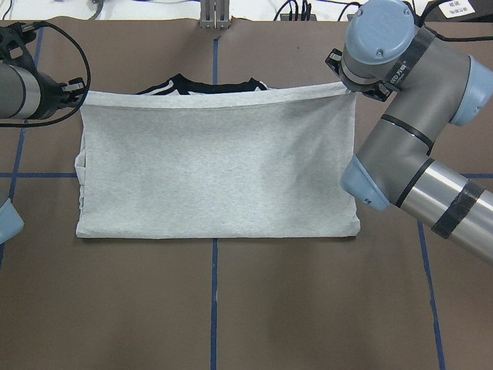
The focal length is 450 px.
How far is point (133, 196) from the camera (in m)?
0.875
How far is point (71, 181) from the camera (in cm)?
89.1
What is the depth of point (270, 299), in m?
0.814
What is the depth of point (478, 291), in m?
0.821
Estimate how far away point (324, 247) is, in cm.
85.1
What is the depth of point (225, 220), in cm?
85.1
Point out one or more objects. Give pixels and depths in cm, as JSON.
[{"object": "aluminium frame post", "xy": [214, 14], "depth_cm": 99.1}]
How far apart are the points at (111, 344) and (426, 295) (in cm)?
57.7
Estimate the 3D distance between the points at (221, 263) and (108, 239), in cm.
22.2
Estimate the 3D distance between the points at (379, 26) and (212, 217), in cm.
44.2
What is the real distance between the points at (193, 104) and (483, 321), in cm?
66.5
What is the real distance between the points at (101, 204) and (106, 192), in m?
0.025
